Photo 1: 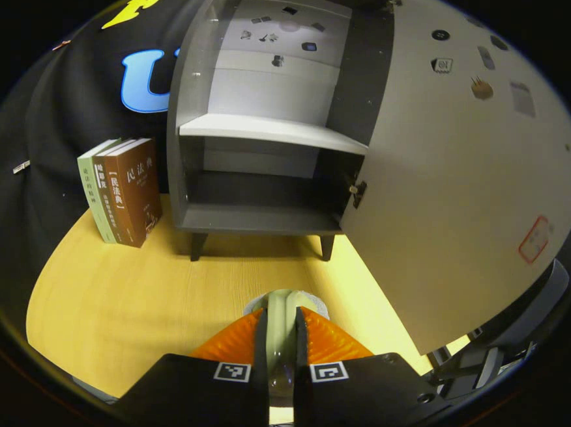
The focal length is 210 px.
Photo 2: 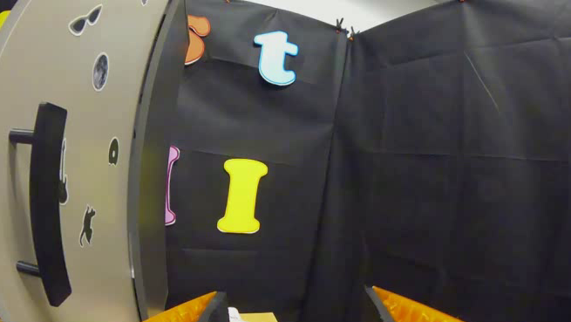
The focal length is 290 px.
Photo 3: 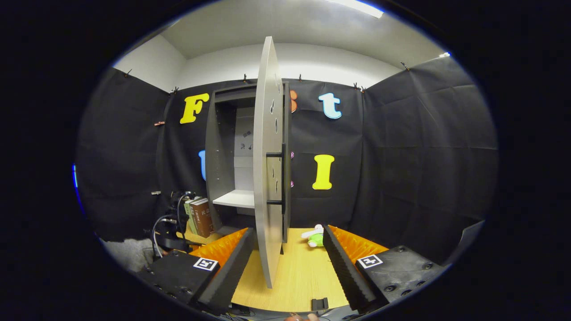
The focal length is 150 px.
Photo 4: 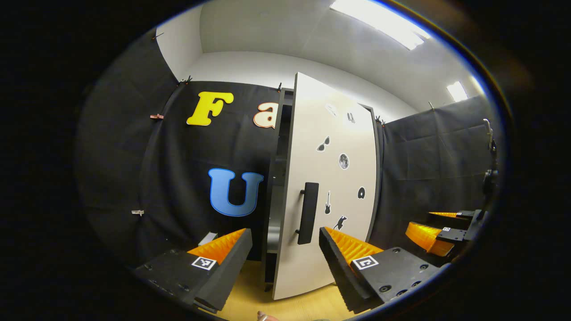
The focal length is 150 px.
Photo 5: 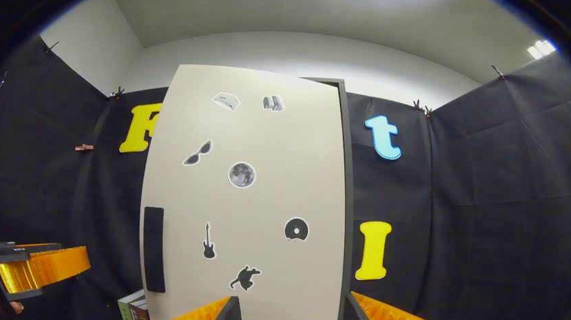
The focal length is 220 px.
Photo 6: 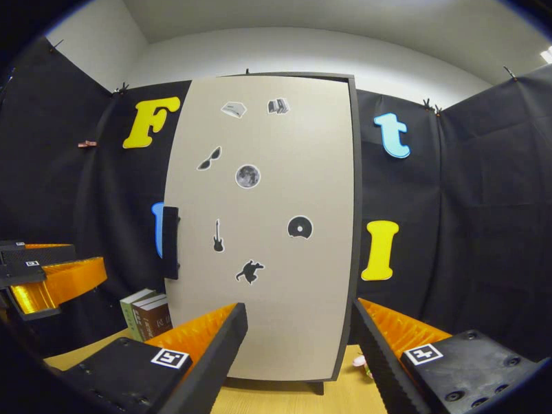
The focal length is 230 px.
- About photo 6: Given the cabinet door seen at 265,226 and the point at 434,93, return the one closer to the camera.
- the cabinet door seen at 265,226
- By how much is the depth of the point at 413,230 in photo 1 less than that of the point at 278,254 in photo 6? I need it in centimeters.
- 6.8 cm
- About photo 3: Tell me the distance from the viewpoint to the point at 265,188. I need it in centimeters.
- around 22.9 cm
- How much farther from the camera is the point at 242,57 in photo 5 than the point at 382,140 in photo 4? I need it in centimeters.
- 19.7 cm
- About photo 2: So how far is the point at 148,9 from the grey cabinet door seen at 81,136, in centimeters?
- around 24.0 cm
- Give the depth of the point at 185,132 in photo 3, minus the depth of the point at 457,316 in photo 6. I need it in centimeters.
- 36.7 cm
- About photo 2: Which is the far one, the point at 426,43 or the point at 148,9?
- the point at 426,43
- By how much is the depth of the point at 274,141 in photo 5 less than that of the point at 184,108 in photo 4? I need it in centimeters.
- 39.2 cm
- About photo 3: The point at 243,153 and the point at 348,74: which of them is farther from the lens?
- the point at 348,74
